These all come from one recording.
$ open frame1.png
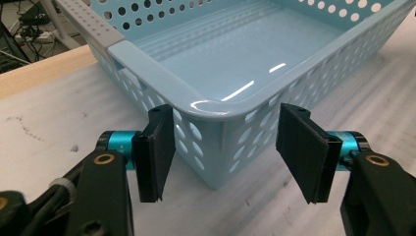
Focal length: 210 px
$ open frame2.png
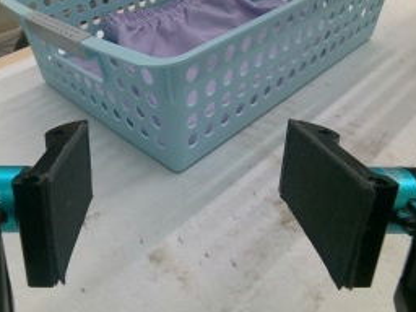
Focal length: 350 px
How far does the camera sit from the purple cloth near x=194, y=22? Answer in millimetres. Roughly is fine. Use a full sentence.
The estimated depth of the purple cloth near x=194, y=22 from the camera is 354 millimeters.
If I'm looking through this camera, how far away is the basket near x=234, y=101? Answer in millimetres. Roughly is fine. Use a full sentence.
The basket near x=234, y=101 appears at a camera distance of 233 millimeters.
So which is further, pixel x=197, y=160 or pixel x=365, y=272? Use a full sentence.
Between pixel x=365, y=272 and pixel x=197, y=160, the one that lies farther from the camera is pixel x=197, y=160.
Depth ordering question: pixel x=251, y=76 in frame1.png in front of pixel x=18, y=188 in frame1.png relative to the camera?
No.
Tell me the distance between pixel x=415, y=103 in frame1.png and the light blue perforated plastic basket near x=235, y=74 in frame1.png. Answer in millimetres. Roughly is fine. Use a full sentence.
Going straight from pixel x=415, y=103 in frame1.png to the light blue perforated plastic basket near x=235, y=74 in frame1.png covers 172 millimeters.
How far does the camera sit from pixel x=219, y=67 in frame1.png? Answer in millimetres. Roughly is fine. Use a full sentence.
Pixel x=219, y=67 in frame1.png is at a depth of 225 millimeters.
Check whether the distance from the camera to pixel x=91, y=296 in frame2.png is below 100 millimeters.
No.
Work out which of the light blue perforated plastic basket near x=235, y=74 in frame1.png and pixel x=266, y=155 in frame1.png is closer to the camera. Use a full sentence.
Between pixel x=266, y=155 in frame1.png and the light blue perforated plastic basket near x=235, y=74 in frame1.png, the nearer to the camera turns out to be pixel x=266, y=155 in frame1.png.
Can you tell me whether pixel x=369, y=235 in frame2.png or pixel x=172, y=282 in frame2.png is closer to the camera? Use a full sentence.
Of pixel x=369, y=235 in frame2.png and pixel x=172, y=282 in frame2.png, the one in front from the camera's view is pixel x=369, y=235 in frame2.png.
